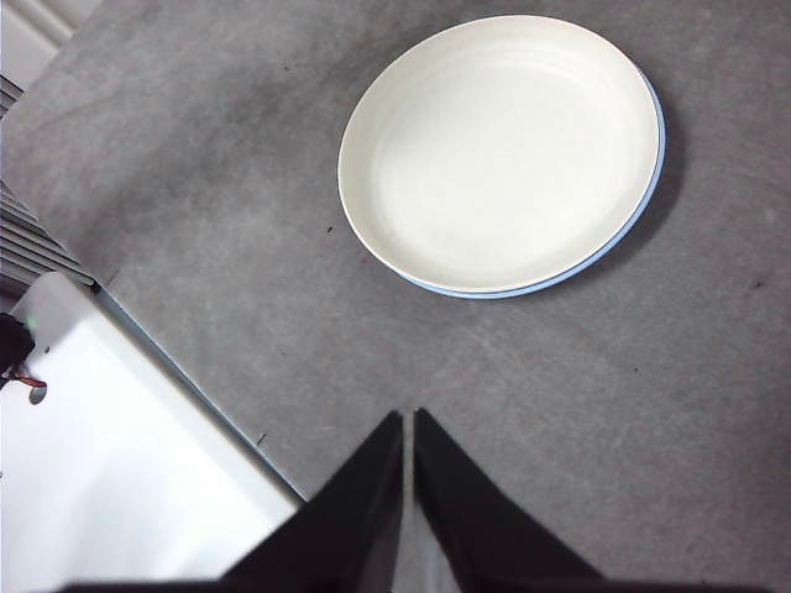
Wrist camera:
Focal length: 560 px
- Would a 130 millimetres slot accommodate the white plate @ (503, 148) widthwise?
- no
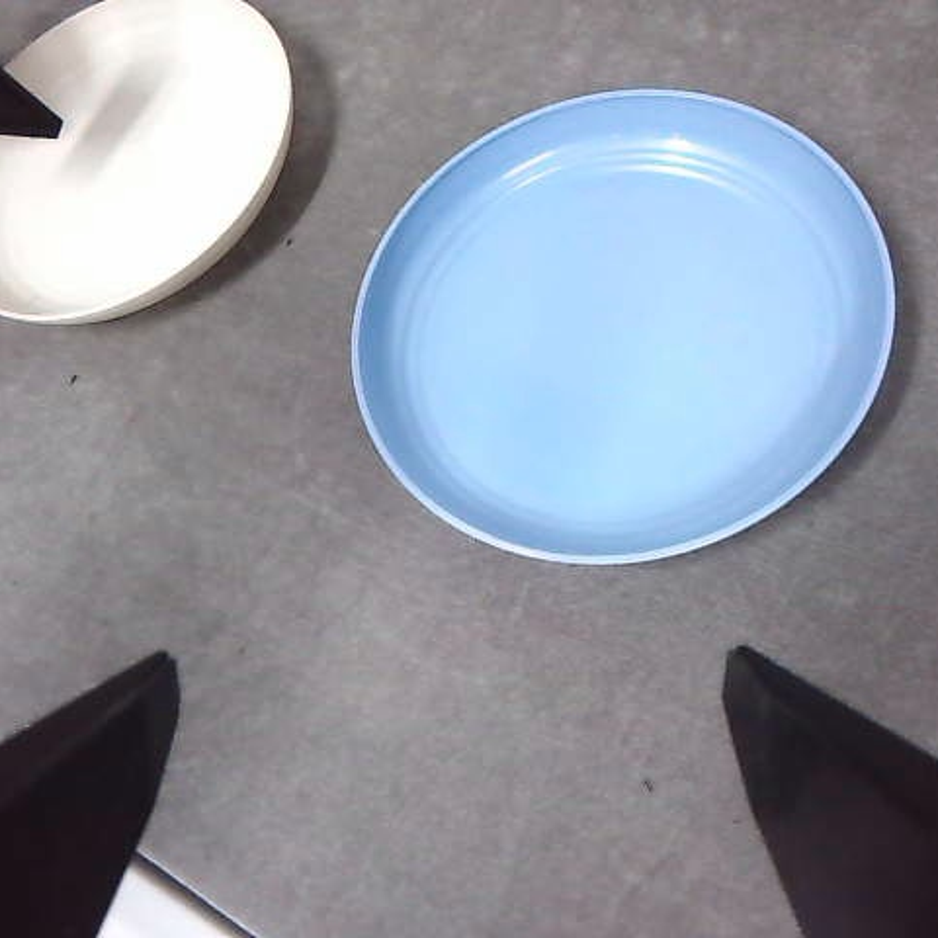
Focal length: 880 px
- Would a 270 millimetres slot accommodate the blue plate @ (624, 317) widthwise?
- yes
